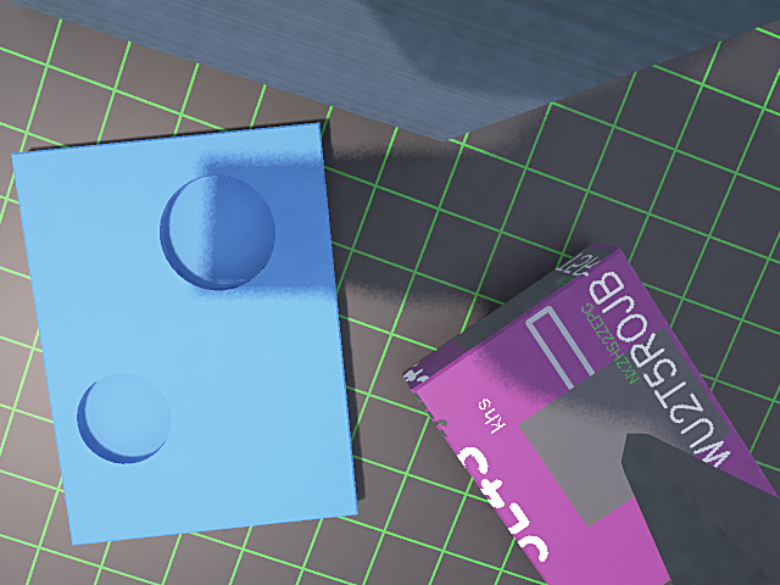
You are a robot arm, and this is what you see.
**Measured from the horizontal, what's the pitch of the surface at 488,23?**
90°

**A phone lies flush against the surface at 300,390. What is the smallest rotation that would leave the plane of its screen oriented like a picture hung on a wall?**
90°

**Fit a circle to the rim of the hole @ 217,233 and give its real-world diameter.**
3 centimeters

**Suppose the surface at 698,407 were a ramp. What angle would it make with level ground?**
0°

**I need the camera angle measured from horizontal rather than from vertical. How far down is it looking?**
80°

